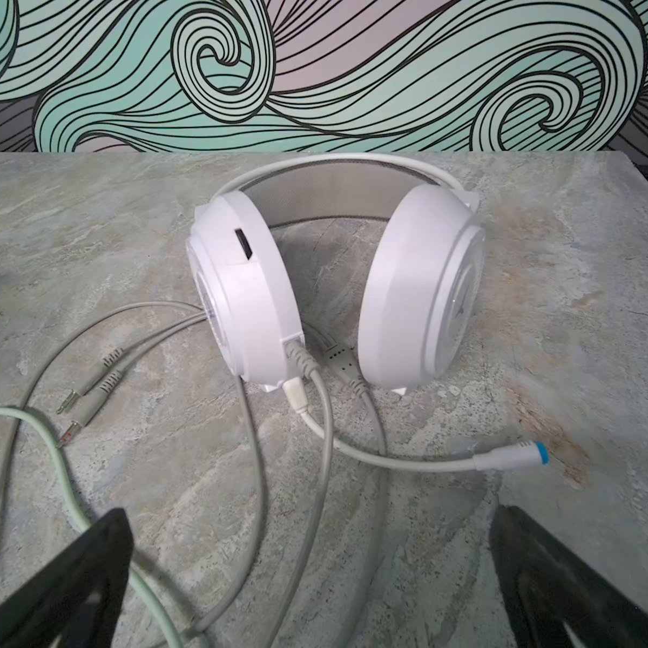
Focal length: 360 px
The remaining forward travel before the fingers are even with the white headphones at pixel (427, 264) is 0.080 meters.
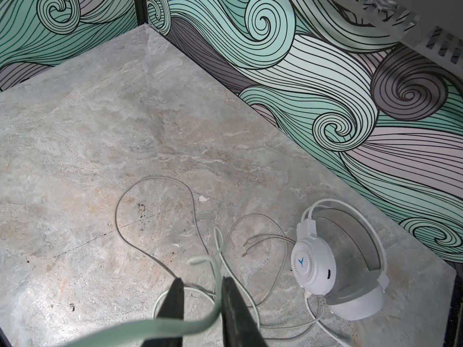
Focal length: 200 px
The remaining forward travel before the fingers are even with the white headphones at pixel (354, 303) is 0.146 meters.
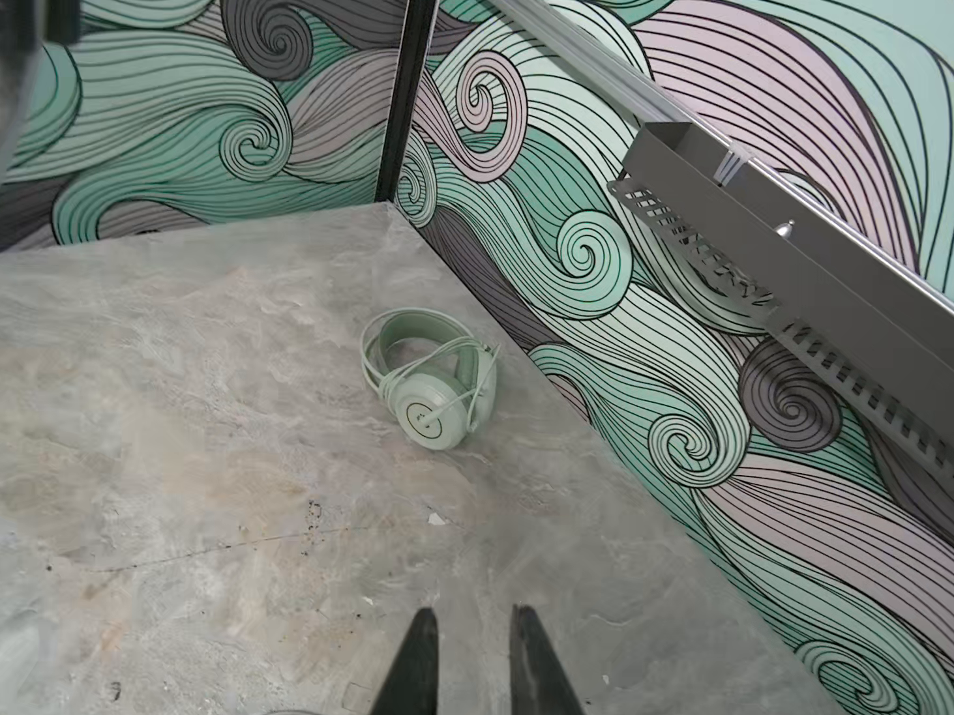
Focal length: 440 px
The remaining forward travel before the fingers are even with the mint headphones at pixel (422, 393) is 0.401 meters.
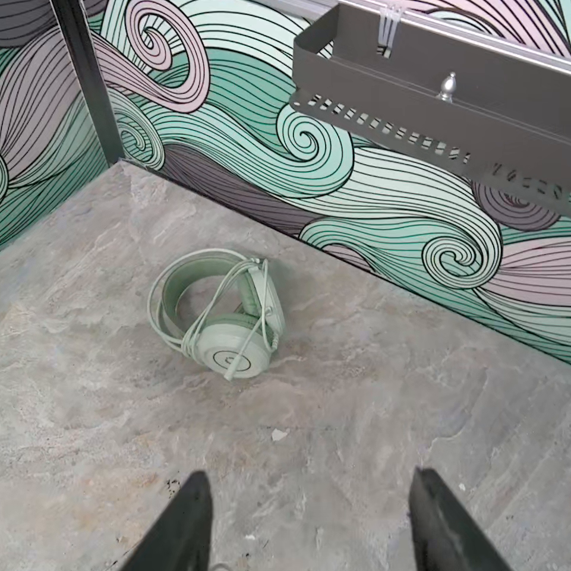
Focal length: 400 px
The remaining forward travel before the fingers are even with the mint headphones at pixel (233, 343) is 0.358 meters.
